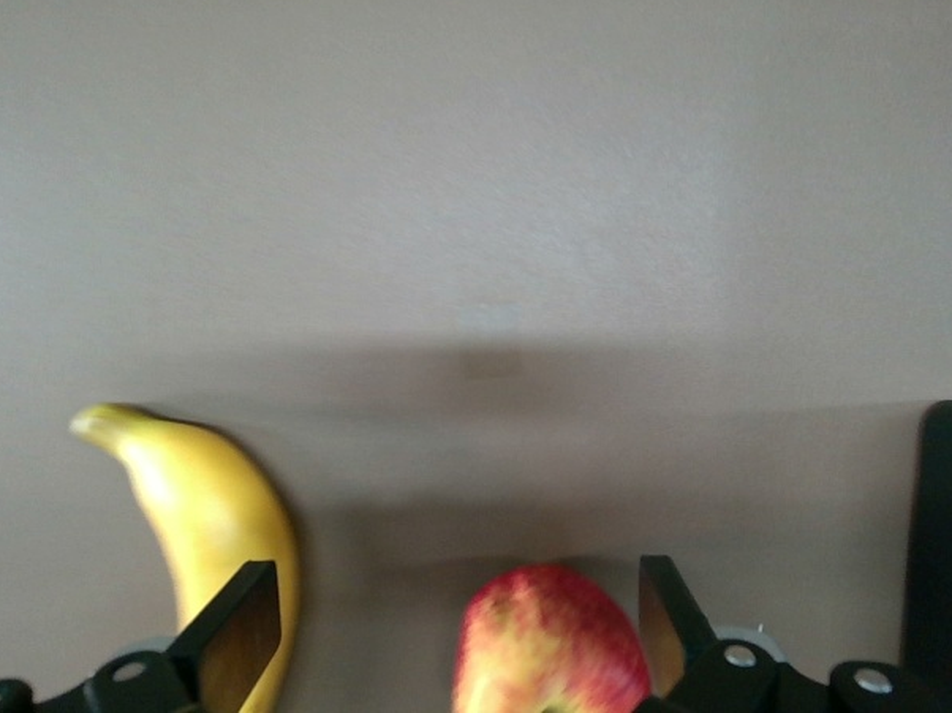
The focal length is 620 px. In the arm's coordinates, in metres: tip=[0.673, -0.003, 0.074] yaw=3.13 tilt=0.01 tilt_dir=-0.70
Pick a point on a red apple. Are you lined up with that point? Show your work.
Red apple: pixel (547, 645)
Where the gripper would land: (478, 479)
Offset right in the picture ≈ 0.024 m
Offset up in the picture ≈ -0.039 m
Picture right, in the arm's axes = (cos(yaw), sin(yaw)) = (cos(3.13), sin(3.13)) = (-1.000, 0.012)
Picture up, in the arm's axes = (-sin(yaw), cos(yaw)) = (-0.012, -1.000)
Move = offset right × picture right + offset up × picture up = 0.024 × (-1.000, 0.012) + (-0.039) × (-0.012, -1.000) = (-0.024, 0.039) m
Target = tip + move = (0.673, -0.003) + (-0.024, 0.039) = (0.649, 0.036) m
Distance to move = √((-0.024)² + 0.039²) = 0.046 m
Lined up (within 0.02 m)? 0.046 ≥ 0.02, so no
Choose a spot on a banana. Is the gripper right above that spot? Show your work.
Banana: pixel (217, 516)
Where the gripper would land: (478, 479)
Offset right in the picture ≈ -0.092 m
Offset up in the picture ≈ -0.003 m
Picture right, in the arm's axes = (cos(yaw), sin(yaw)) = (cos(3.13), sin(3.13)) = (-1.000, 0.012)
Picture up, in the arm's axes = (-sin(yaw), cos(yaw)) = (-0.012, -1.000)
Move = offset right × picture right + offset up × picture up = -0.092 × (-1.000, 0.012) + (-0.003) × (-0.012, -1.000) = (0.092, 0.002) m
Target = tip + move = (0.673, -0.003) + (0.092, 0.002) = (0.765, -0.001) m
Distance to move = √(0.092² + 0.002²) = 0.092 m
Lined up (within 0.02 m)? 0.092 ≥ 0.02, so no
